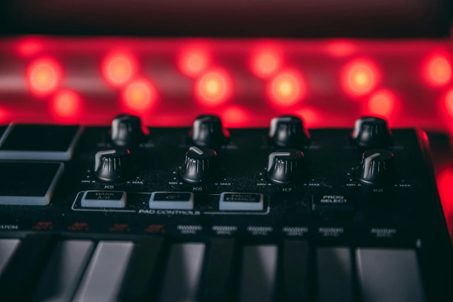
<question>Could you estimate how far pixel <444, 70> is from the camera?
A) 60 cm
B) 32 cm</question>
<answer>B</answer>
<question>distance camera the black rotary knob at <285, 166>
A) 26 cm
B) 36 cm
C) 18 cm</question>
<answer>A</answer>
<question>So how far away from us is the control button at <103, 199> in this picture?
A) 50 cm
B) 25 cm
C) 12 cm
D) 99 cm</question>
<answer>B</answer>
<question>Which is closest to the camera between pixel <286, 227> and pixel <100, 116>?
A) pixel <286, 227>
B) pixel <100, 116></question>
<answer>A</answer>
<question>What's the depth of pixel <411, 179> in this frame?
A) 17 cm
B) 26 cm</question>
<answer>B</answer>
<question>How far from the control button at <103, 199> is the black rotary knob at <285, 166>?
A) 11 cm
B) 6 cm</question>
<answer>B</answer>
